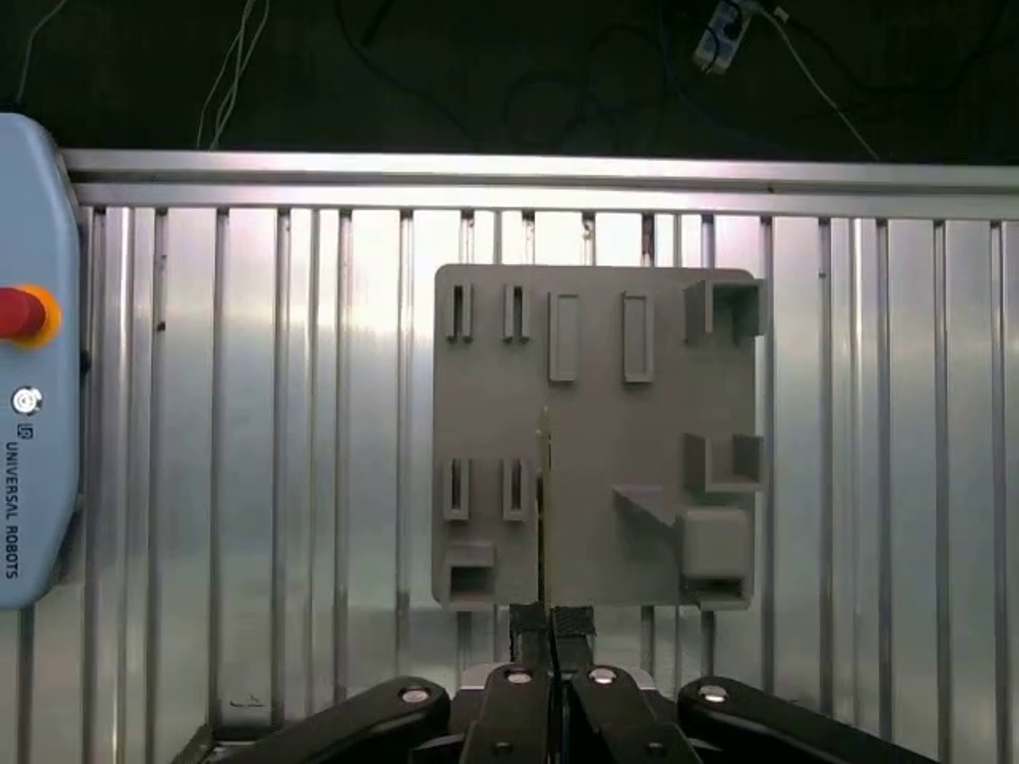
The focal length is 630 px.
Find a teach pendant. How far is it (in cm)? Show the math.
Location: (34, 350)
Edge pixels: (40, 128), (40, 596)
Size in the image = 596 - 128 = 468 px
Real size ≈ 28.0 cm
Depth = focal length · real size / size in the image = 630 · 28.0 / 468 = 37.7 cm
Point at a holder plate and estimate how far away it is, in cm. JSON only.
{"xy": [599, 446], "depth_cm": 40.4}
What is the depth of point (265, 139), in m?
1.245
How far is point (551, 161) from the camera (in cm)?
41.6
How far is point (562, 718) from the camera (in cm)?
11.7
